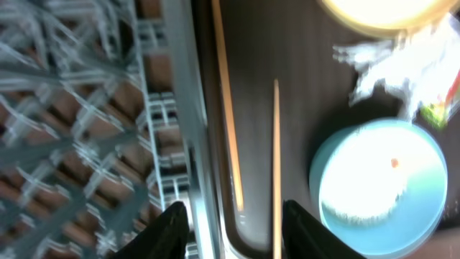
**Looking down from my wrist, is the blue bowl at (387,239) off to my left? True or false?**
false

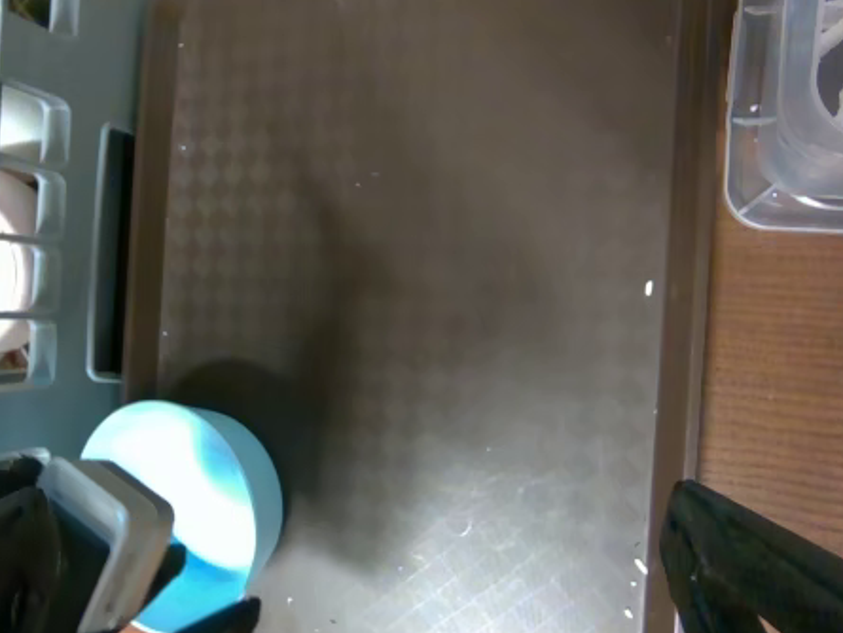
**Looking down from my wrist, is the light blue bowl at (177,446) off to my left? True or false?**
true

